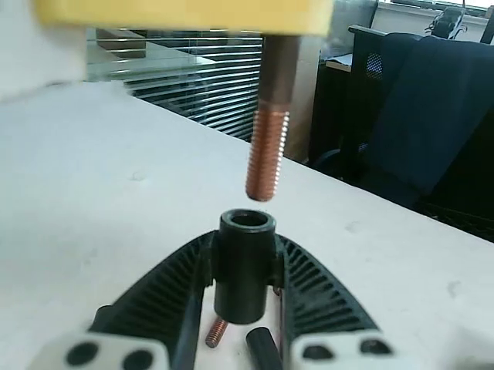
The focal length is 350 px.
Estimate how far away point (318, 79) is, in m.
1.81
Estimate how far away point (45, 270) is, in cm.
27.1
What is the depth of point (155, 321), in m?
0.09
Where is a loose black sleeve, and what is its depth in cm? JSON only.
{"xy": [262, 338], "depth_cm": 23.7}
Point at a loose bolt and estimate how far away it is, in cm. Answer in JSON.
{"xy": [216, 331], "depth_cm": 24.7}
